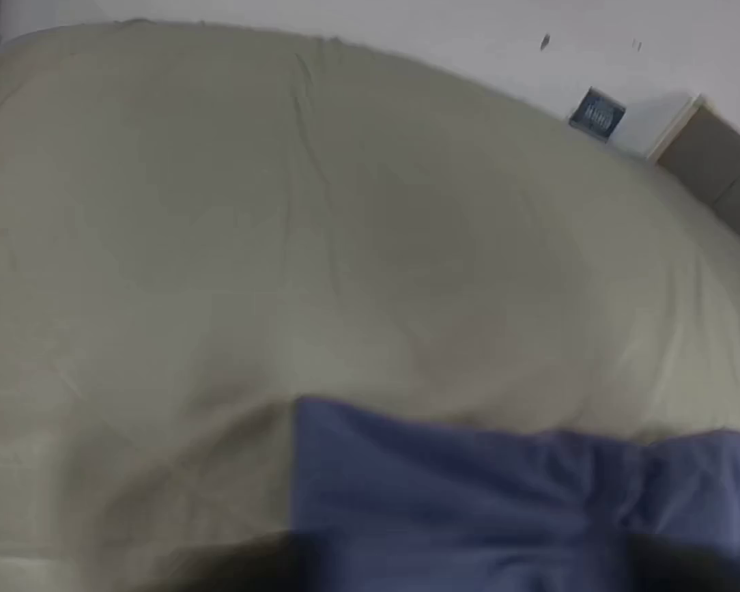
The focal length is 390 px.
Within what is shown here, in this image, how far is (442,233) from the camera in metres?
0.350

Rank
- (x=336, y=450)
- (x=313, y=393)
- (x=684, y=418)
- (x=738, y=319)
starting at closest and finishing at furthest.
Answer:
1. (x=336, y=450)
2. (x=313, y=393)
3. (x=684, y=418)
4. (x=738, y=319)

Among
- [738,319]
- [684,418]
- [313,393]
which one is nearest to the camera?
[313,393]

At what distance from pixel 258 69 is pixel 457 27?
2.110 ft

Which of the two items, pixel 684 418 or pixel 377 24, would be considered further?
pixel 377 24

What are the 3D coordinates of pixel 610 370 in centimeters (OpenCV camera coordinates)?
(21.0, 6.2, 29.0)

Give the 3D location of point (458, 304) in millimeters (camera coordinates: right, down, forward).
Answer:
(67, 6, 293)

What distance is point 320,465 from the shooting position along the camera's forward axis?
0.600 feet

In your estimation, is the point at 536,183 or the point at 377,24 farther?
the point at 377,24

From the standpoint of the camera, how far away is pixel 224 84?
0.467 m

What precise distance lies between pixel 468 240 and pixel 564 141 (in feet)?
1.936

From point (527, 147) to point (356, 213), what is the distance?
0.431 m

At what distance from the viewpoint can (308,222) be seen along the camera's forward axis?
0.312 metres

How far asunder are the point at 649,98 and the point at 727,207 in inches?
19.10

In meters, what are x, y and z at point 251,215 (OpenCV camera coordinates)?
(-0.095, -0.064, 0.302)

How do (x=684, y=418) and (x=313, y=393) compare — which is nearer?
(x=313, y=393)

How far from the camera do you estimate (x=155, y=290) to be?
0.772 ft

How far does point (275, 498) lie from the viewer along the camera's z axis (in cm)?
17.4

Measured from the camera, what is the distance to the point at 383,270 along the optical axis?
0.974 ft

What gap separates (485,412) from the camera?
23.3cm

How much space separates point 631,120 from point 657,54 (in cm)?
26.5

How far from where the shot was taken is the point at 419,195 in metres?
0.384

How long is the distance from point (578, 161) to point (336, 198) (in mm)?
572
